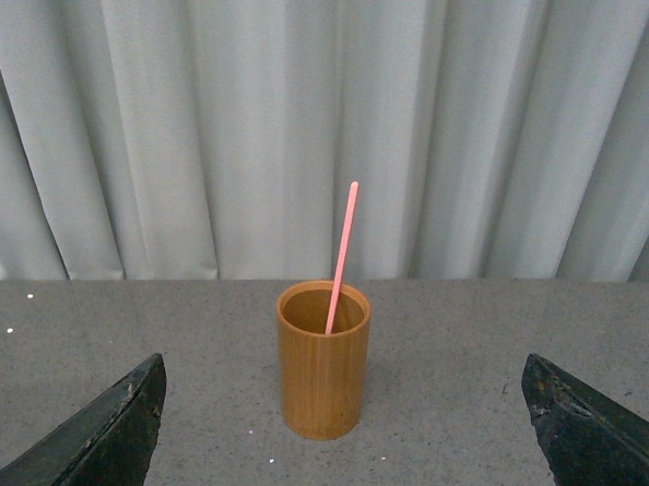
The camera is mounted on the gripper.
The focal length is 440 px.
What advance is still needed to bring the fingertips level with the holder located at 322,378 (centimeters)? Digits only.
19.6
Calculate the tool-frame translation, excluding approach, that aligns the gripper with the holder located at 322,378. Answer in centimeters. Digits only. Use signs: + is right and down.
[1.1, 19.6]
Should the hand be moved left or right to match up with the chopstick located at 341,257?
right
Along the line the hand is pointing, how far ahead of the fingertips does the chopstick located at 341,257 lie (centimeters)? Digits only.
27.4
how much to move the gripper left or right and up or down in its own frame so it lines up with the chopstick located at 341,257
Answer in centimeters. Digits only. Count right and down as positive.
[2.9, 12.2]
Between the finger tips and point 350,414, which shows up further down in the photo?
point 350,414
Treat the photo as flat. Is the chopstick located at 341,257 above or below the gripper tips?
above
